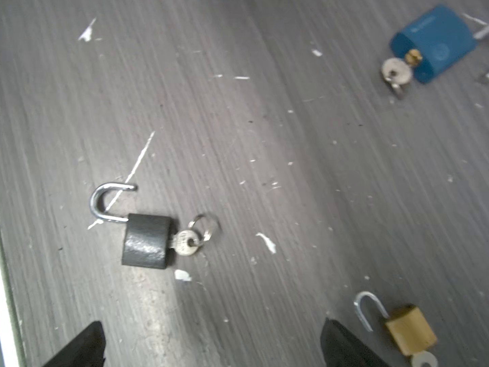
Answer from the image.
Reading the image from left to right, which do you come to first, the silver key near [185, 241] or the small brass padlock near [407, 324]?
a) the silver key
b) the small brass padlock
a

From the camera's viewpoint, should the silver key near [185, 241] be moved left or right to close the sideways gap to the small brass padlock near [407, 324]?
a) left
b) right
b

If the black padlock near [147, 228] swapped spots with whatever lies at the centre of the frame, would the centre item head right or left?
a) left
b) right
a

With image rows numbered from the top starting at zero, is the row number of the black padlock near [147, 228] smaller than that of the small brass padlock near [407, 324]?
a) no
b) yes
b

